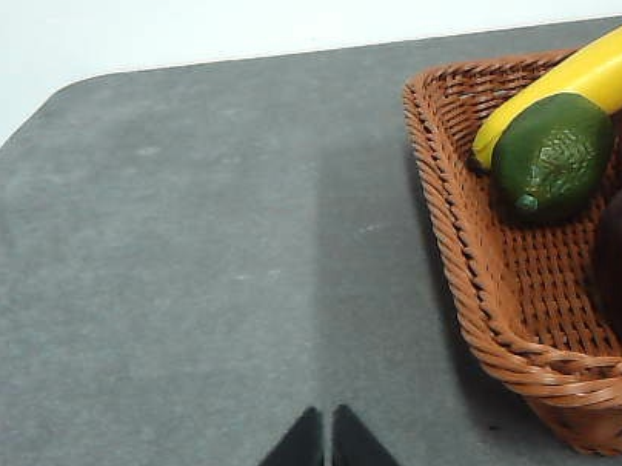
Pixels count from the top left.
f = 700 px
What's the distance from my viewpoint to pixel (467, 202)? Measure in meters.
0.325

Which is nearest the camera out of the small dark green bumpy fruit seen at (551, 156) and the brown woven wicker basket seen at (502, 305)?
brown woven wicker basket

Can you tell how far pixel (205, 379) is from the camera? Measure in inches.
12.3

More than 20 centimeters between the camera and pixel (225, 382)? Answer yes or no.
Yes

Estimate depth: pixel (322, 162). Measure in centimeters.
49.0

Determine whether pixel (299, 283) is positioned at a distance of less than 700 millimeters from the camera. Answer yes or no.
Yes

